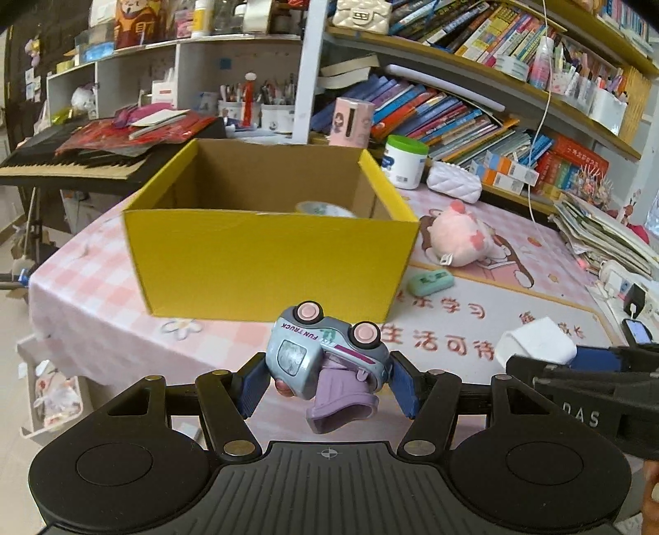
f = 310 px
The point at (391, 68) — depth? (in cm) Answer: 57.2cm
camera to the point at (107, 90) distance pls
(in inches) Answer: 28.4in
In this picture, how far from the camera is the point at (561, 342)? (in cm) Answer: 16.9cm
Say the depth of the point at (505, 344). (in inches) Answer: 7.2in
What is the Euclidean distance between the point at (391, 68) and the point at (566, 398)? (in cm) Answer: 72.6cm
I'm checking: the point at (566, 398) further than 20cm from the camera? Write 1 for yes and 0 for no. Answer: 0
